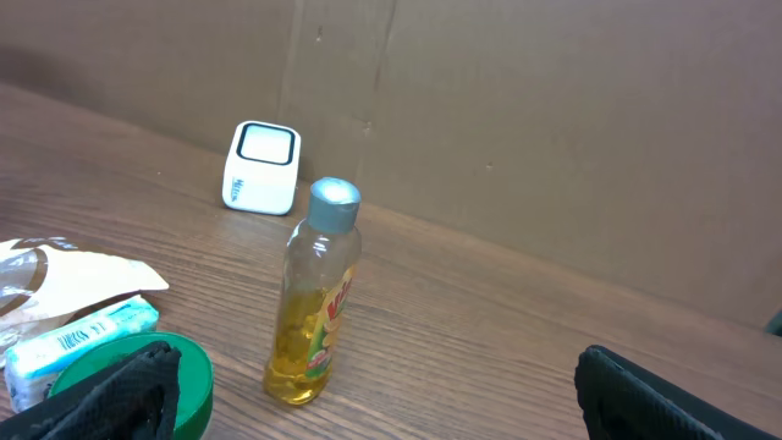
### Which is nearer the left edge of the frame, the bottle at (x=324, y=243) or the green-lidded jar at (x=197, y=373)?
The green-lidded jar

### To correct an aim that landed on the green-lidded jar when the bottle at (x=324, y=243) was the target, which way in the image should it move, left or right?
Right

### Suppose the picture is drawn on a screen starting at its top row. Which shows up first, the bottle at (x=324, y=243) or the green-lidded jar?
The bottle

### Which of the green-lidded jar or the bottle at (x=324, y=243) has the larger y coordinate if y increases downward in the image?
The green-lidded jar

